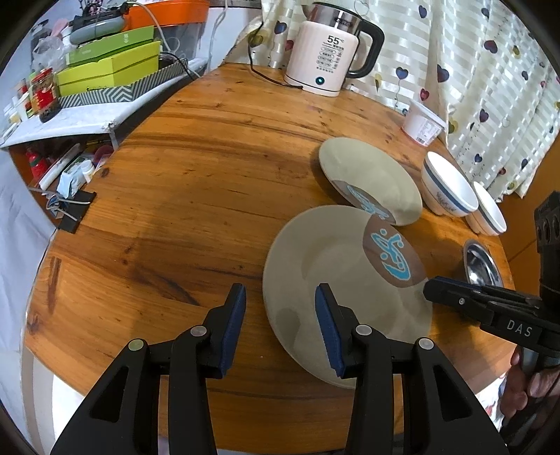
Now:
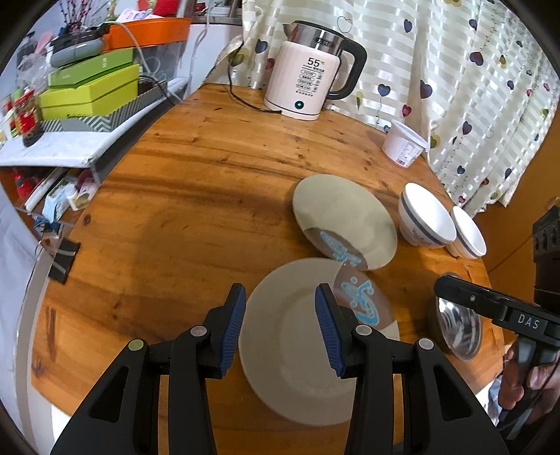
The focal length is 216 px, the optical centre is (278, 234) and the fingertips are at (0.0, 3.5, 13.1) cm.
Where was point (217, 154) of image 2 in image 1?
[241, 117]
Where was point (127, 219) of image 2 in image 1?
[146, 170]
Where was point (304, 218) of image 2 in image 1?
[330, 170]
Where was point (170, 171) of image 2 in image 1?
[193, 129]
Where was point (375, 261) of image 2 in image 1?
[402, 219]
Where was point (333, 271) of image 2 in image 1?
[362, 220]
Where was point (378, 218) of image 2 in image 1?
[402, 182]
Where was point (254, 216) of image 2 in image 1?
[279, 168]
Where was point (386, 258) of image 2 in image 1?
[413, 217]
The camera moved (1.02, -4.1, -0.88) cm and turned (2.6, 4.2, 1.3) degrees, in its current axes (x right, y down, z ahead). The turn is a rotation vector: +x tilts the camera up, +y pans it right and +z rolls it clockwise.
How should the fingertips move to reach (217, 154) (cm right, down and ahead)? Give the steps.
In image 1: (241, 117)
Lens distortion: too large to triangulate
Depth by eye ≈ 29.2 cm
Right of the camera ≈ -8.9 cm
Down from the camera ≈ -11.8 cm
Offset = (right, down, depth) − fingertips = (-8.9, -11.8, 29.2) − (0.0, 3.5, 13.1) = (-8.9, -15.3, 16.1) cm
If I closed now, would that point be between the fingertips? no
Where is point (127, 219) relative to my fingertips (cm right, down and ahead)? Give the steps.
In image 1: (146, 170)
Lens distortion: too large to triangulate
Depth by eye ≈ 19.3 cm
Right of the camera ≈ -16.5 cm
Down from the camera ≈ -1.7 cm
Offset = (right, down, depth) − fingertips = (-16.5, -1.7, 19.3) − (0.0, 3.5, 13.1) = (-16.5, -5.2, 6.2) cm
If I closed now, would that point be between the fingertips? no
